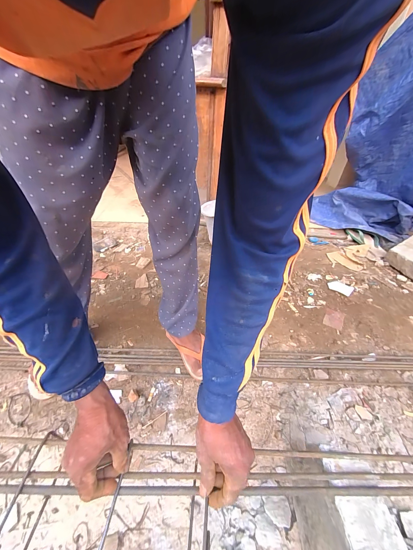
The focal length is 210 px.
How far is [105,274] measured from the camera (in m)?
1.012

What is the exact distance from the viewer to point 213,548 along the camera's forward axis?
411 millimetres

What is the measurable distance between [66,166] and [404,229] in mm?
1583

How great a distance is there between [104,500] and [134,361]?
1.020 ft

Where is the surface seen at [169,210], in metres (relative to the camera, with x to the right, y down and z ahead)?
(-0.077, -0.133, 0.444)

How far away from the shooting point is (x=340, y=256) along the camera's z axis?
3.644ft

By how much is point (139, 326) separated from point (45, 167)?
564 millimetres

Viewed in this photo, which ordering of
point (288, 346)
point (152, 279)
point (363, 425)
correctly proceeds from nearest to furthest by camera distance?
point (363, 425) < point (288, 346) < point (152, 279)

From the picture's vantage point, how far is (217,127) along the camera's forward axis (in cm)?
99.8

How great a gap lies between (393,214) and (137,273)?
4.507 feet

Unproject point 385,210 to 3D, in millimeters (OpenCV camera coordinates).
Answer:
(987, -353, 1174)

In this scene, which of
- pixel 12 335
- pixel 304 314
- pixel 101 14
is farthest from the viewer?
pixel 304 314

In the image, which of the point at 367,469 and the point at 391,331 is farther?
the point at 391,331

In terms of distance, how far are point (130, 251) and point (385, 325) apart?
1.181m

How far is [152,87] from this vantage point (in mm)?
368

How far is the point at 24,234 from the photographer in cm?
24.2

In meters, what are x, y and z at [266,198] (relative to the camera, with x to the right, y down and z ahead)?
(0.056, -0.071, 0.200)

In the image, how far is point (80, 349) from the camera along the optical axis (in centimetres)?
29.1

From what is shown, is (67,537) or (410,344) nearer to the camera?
(67,537)

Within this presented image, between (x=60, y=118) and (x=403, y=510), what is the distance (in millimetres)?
1028

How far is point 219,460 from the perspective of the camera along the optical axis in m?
0.285

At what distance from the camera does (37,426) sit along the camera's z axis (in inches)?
21.92

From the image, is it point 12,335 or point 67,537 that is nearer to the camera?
point 12,335
